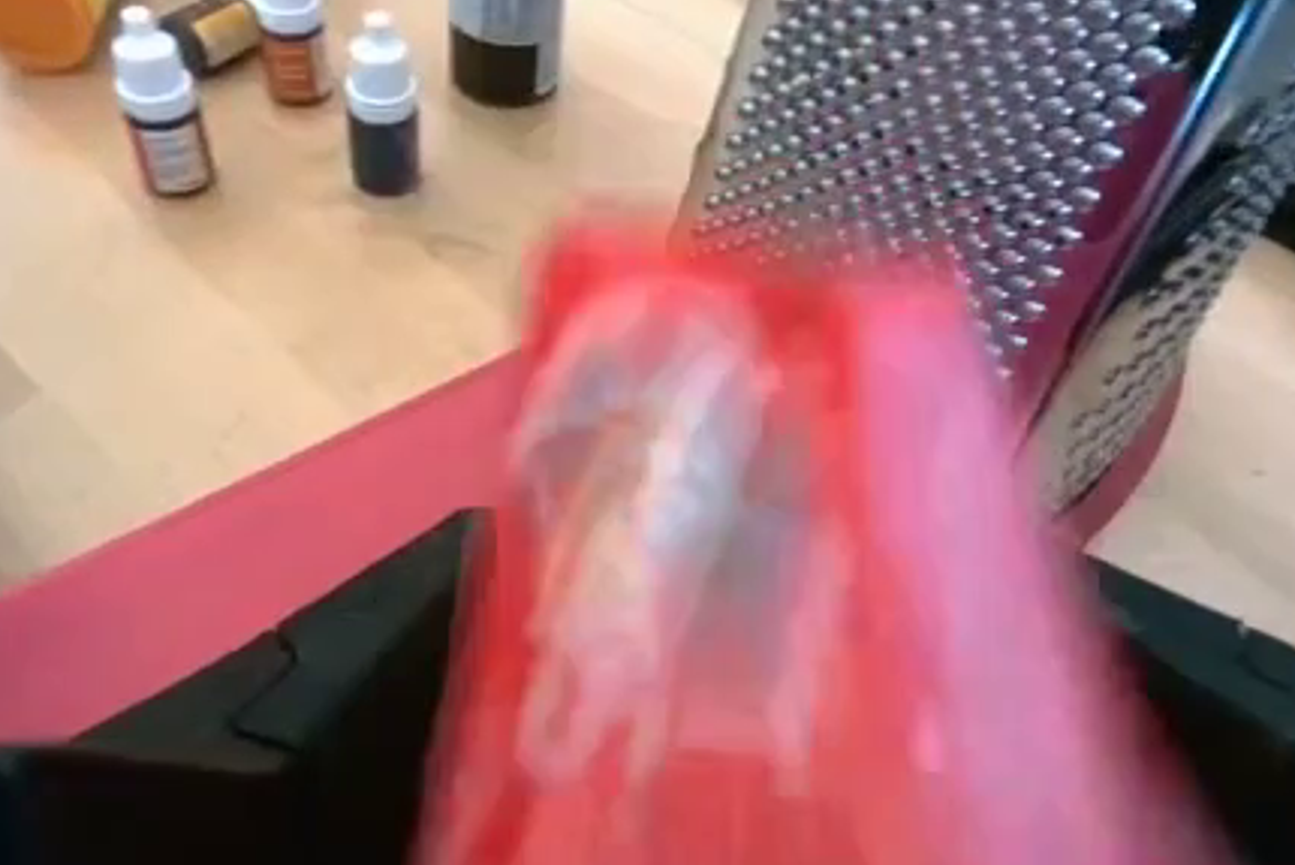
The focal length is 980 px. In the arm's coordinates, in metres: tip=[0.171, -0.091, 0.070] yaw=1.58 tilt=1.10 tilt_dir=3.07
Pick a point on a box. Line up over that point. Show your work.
Box: at (561, 589)
Going straight down, the gripper lands at: (716, 544)
Error right in the picture ≈ -0.019 m
Error up in the picture ≈ -0.020 m
Picture right, in the arm's axes = (cos(yaw), sin(yaw)) = (cos(1.58), sin(1.58)) = (-0.009, 1.000)
Picture up, in the arm's axes = (-sin(yaw), cos(yaw)) = (-1.000, -0.009)
Move = error right * picture right + error up * picture up = -0.019 * (-0.009, 1.000) + (-0.020) * (-1.000, -0.009) = (0.020, -0.019) m
New position = tip + move = (0.171, -0.091) + (0.020, -0.019) = (0.191, -0.110) m
Distance to move = sqrt(0.020^2 + (-0.019)^2) = 0.028 m
Lined up to begin with (within 0.02 m)? 0.028 >= 0.02, so no
